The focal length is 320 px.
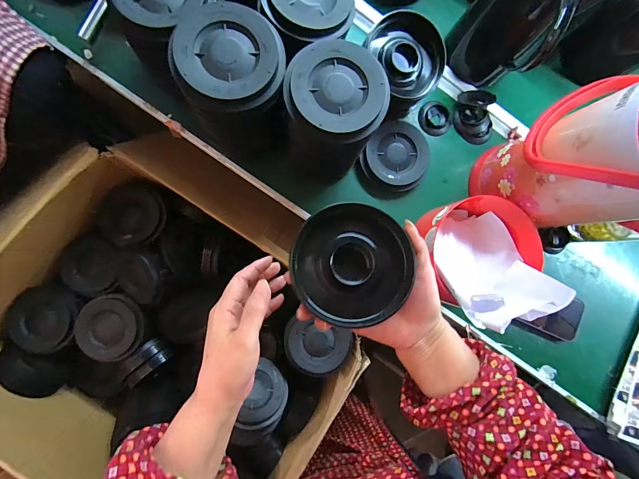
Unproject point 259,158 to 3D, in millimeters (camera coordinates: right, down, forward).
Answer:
(-97, -132, 519)

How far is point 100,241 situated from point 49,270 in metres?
0.121

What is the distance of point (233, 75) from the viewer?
0.346 meters

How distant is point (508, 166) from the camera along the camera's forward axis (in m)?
0.487

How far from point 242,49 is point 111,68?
0.305 meters

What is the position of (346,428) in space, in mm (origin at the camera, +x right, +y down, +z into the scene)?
(58, 403, 681)

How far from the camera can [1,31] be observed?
1.391ft

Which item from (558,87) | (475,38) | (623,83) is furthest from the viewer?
(558,87)

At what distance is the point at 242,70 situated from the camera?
347 mm

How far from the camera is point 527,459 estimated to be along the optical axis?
11.97 inches

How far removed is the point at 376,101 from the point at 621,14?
0.505m

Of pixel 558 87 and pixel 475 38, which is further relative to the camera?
pixel 558 87

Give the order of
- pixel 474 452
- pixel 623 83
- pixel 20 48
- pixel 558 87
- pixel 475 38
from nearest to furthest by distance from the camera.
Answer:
pixel 474 452, pixel 623 83, pixel 20 48, pixel 475 38, pixel 558 87

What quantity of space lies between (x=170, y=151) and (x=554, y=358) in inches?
31.15

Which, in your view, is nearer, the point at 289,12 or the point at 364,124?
the point at 364,124

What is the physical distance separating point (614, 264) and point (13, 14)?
1108 millimetres

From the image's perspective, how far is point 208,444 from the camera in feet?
0.938

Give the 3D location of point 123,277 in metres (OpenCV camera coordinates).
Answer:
(-0.377, 0.074, 0.612)

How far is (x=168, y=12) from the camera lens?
1.251 feet

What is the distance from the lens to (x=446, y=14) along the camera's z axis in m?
0.593

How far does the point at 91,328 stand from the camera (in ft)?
1.966

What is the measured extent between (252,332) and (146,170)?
39.5 centimetres

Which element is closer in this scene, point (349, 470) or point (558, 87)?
point (349, 470)
